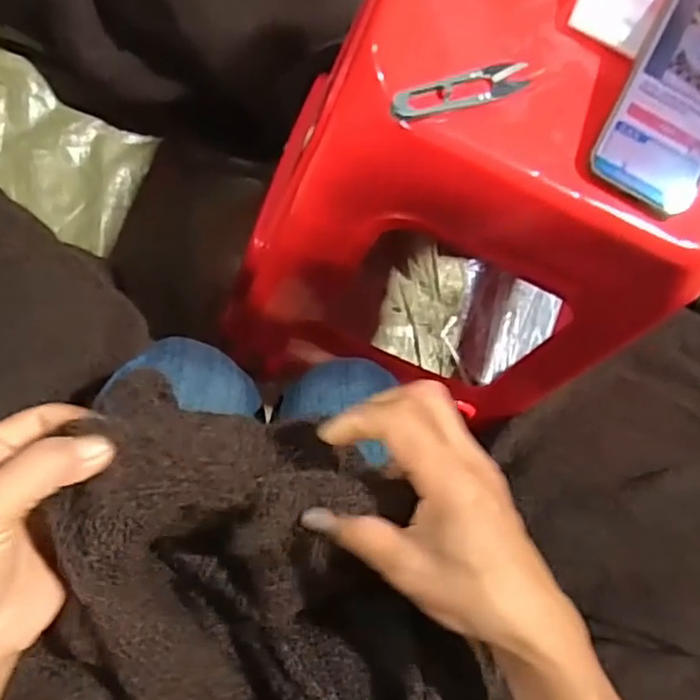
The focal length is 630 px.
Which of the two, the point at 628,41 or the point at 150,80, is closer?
the point at 628,41

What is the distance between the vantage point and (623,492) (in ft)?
2.269

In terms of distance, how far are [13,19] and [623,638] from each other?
1083 mm

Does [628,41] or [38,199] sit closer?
[628,41]

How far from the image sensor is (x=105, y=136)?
3.050 feet

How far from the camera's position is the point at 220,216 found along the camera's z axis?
3.146 feet

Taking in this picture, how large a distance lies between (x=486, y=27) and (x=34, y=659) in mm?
502

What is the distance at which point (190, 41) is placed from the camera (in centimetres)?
82.2

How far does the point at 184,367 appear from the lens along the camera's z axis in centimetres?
45.6

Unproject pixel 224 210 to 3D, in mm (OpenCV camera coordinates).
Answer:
(-185, -189, 957)

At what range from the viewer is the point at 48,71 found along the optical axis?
3.042ft

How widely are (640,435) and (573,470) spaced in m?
0.093

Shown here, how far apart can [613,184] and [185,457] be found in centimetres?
34.6

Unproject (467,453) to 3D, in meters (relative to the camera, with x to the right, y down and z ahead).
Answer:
(0.054, 0.051, 0.296)

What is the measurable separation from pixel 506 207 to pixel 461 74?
9.4cm

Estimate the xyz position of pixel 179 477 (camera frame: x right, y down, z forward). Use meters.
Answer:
(-0.078, 0.059, 0.274)

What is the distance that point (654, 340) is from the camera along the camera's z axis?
3.122 ft

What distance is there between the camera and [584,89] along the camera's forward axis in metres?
0.479

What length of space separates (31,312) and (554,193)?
0.417 metres

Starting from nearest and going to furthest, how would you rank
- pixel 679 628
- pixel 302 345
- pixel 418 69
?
1. pixel 418 69
2. pixel 679 628
3. pixel 302 345

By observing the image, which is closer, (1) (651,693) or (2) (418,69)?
(2) (418,69)

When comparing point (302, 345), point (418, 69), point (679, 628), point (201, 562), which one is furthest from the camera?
point (302, 345)

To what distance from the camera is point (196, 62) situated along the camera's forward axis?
32.81 inches
